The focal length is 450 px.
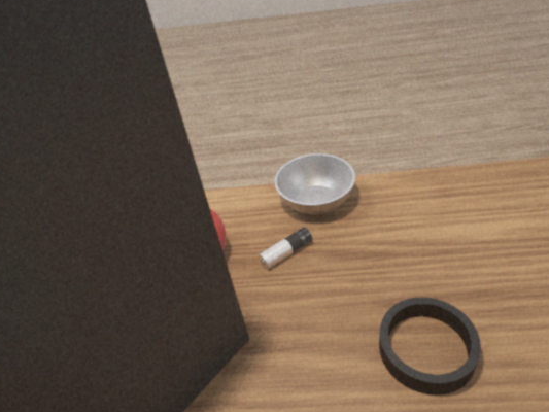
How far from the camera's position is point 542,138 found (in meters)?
1.99

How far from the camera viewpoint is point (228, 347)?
1.506 feet

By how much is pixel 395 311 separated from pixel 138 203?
291 mm

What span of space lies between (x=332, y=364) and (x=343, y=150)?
1.73m

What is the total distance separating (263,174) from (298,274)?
5.030 ft

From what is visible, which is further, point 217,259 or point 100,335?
point 217,259

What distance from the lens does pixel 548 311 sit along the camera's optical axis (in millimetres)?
470

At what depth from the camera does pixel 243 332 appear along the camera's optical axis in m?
0.47

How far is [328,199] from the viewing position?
63.1cm

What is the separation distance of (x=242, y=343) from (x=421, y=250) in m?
0.24

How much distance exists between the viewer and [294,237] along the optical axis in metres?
0.56

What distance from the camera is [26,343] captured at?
0.27 m

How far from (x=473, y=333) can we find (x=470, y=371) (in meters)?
0.04

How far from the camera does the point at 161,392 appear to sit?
39.9 centimetres

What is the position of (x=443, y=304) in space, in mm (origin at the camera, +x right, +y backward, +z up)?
(172, -464, -100)

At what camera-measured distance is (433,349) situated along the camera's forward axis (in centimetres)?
45.5

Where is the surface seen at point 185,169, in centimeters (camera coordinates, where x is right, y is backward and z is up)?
(-6.4, -32.2, 2.6)

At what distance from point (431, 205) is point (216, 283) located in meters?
0.34

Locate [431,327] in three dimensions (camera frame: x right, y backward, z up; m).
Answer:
(0.163, -0.473, -0.126)
